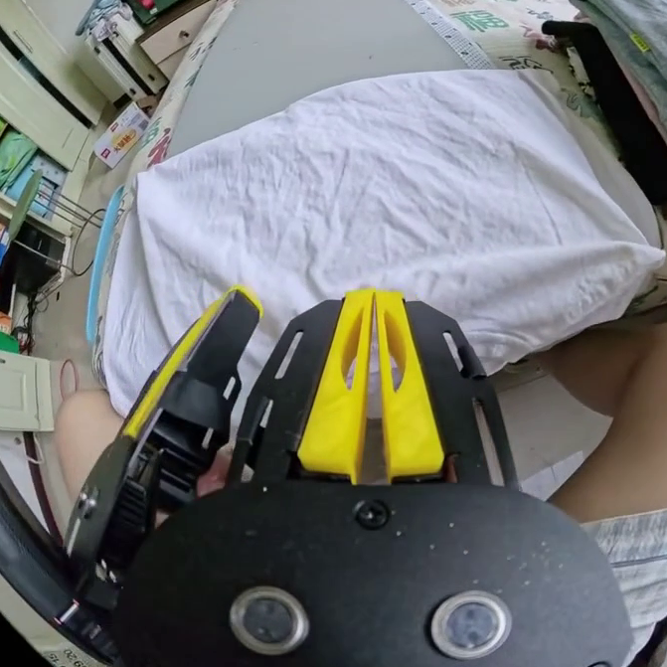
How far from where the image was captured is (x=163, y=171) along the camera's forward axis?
31.8 cm

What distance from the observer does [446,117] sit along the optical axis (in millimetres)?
214

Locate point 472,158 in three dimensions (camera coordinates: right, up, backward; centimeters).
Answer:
(12.5, 16.0, -20.2)

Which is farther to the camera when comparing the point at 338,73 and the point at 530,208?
the point at 338,73

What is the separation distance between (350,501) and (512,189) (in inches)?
10.21

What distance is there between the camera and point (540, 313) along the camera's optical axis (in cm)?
18.5

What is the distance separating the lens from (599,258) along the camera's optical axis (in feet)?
0.548

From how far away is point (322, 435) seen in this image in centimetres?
6.8

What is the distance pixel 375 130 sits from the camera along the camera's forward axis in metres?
0.232

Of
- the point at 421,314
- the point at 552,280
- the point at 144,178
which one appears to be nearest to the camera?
the point at 421,314

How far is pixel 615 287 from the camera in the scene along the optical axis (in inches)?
6.86

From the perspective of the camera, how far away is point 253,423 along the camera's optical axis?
73mm

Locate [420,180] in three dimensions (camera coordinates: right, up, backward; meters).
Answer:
(0.075, 0.134, -0.212)

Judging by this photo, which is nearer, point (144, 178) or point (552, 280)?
point (552, 280)

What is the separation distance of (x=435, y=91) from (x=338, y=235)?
214 millimetres

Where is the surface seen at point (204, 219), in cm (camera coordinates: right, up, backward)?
(-14.4, 11.9, -27.2)

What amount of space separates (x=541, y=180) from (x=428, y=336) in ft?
0.756

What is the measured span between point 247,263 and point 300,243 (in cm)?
5.4

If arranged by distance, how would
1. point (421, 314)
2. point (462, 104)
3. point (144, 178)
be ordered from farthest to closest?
point (144, 178)
point (462, 104)
point (421, 314)

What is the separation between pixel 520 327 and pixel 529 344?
0.018 m

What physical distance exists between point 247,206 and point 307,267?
104mm

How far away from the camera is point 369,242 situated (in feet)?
0.709

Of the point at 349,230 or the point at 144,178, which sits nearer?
the point at 349,230
